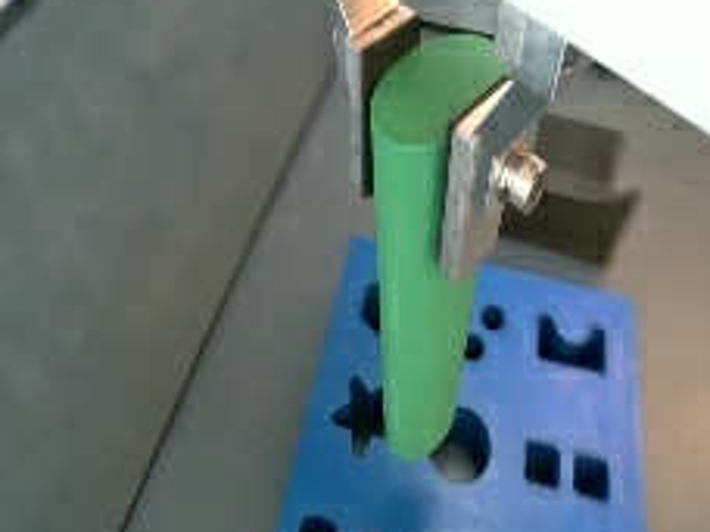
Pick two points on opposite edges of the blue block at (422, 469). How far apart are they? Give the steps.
Real span ≈ 22.5 cm
Edge pixels: (301, 443), (642, 519)
Span in pixels = √((642 − 301)² + (519 − 443)²) = 349 px
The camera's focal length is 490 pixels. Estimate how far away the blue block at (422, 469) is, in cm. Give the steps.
Depth = focal length × real span ÷ span in pixels = 490 × 22.5 ÷ 349 = 31.6 cm
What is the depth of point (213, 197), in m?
0.439
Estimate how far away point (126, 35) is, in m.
0.401
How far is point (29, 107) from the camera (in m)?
0.346
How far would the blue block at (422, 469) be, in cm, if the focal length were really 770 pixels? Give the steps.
Depth = focal length × real span ÷ span in pixels = 770 × 22.5 ÷ 349 = 49.6 cm
